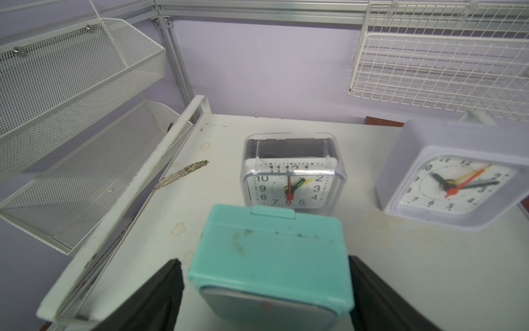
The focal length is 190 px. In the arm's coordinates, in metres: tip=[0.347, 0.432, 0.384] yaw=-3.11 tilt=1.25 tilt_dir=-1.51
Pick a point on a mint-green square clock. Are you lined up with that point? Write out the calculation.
Mint-green square clock: pixel (272, 257)
Where the gripper would land if lowered straight down: (262, 267)
Gap right in the picture ≈ 0.006 m
Gap up in the picture ≈ -0.006 m, ignoring height (the point only appears above the landing spot because of the viewpoint)
Picture right, in the arm's axes = (cos(yaw), sin(yaw)) = (cos(-3.11), sin(-3.11)) = (-1.000, -0.032)
Picture up, in the arm's axes = (-sin(yaw), cos(yaw)) = (0.032, -1.000)
Move = gap right × picture right + gap up × picture up = 0.006 × (-1.000, -0.032) + (-0.006) × (0.032, -1.000) = (-0.006, 0.006) m
Goal = tip + move = (0.347, 0.432) + (-0.006, 0.006) = (0.341, 0.438) m
Length of the move = √((-0.006)² + 0.006²) = 0.008 m
Lined up (within 0.02 m)? 0.008 < 0.02, so yes
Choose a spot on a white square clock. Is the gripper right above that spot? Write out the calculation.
White square clock: pixel (455, 183)
Where the gripper would land if lowered straight down: (262, 267)
Gap right in the picture ≈ 0.118 m
Gap up in the picture ≈ 0.041 m
Picture right, in the arm's axes = (cos(yaw), sin(yaw)) = (cos(-3.11), sin(-3.11)) = (-1.000, -0.032)
Picture up, in the arm's axes = (-sin(yaw), cos(yaw)) = (0.032, -1.000)
Move = gap right × picture right + gap up × picture up = 0.118 × (-1.000, -0.032) + 0.041 × (0.032, -1.000) = (-0.117, -0.045) m
Goal = tip + move = (0.347, 0.432) + (-0.117, -0.045) = (0.230, 0.387) m
Length of the move = √((-0.117)² + (-0.045)²) = 0.125 m
Lined up (within 0.02 m)? 0.125 ≥ 0.02, so no
